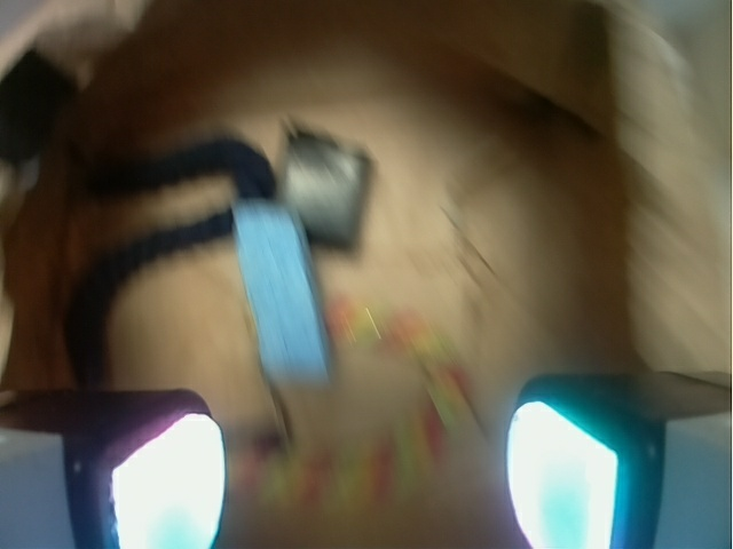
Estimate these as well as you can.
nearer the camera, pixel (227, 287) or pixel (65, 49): pixel (65, 49)
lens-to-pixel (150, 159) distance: 18.6 centimetres
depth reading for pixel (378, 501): 17.7 centimetres
